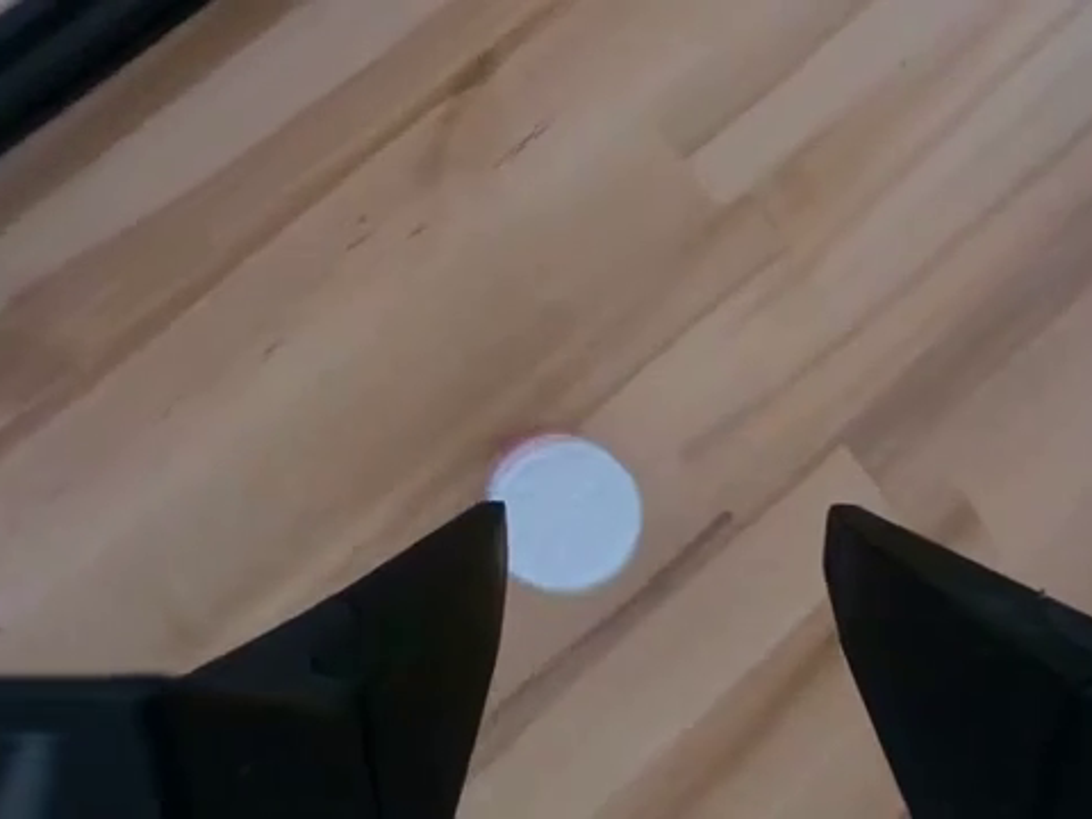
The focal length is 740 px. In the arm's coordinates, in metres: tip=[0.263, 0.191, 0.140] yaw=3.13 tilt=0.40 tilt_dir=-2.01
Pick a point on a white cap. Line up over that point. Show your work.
White cap: pixel (567, 513)
Going straight down, the gripper lands at: (600, 496)
Offset right in the picture ≈ -0.009 m
Offset up in the picture ≈ -0.004 m
Picture right, in the arm's axes = (cos(yaw), sin(yaw)) = (cos(3.13), sin(3.13)) = (-1.000, 0.012)
Picture up, in the arm's axes = (-sin(yaw), cos(yaw)) = (-0.012, -1.000)
Move = offset right × picture right + offset up × picture up = -0.009 × (-1.000, 0.012) + (-0.004) × (-0.012, -1.000) = (0.009, 0.004) m
Target = tip + move = (0.263, 0.191) + (0.009, 0.004) = (0.272, 0.195) m
Length of the move = √(0.009² + 0.004²) = 0.010 m
Lined up already (within 0.02 m)? 0.010 < 0.02, so yes
